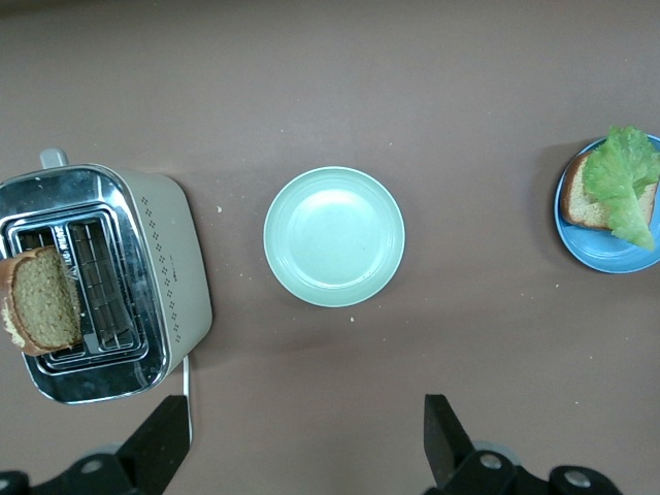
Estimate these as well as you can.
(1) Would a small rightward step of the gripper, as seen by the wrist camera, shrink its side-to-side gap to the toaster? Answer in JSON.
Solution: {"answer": "no"}
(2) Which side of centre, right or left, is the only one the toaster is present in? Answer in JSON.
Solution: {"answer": "left"}
